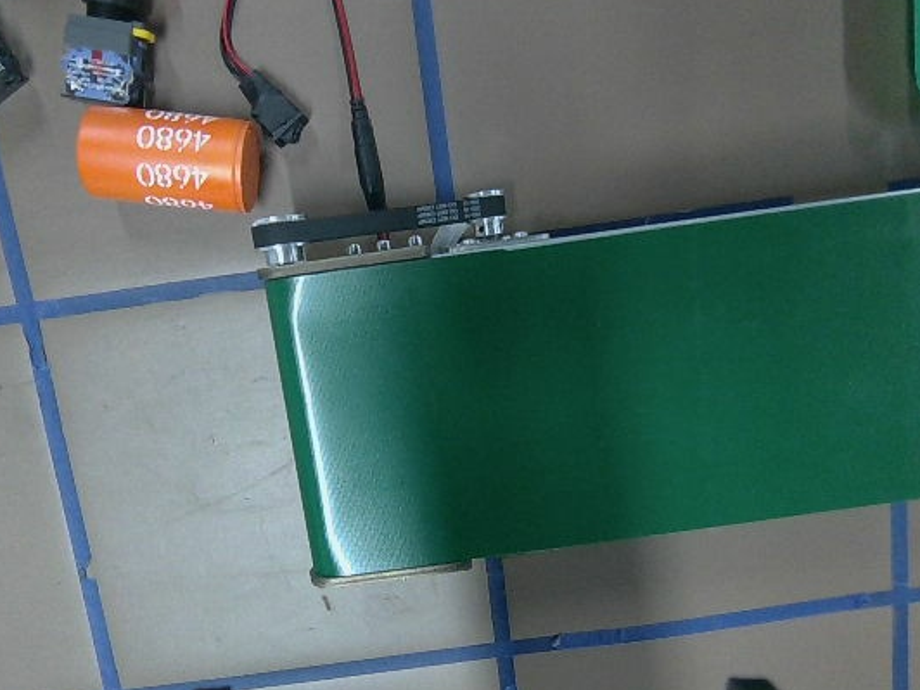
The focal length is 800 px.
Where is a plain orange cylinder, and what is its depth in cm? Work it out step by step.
Pixel: (154, 158)
Edges: (76, 150), (260, 167)
Apparent span = sqrt((260 - 76)^2 + (167 - 150)^2) = 185 px
Real span: about 8.8 cm
Depth = focal length * real span / apparent span = 800 * 8.8 / 185 = 38.1 cm
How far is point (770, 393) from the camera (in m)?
0.385
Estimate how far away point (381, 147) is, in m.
0.428
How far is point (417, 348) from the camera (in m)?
0.378
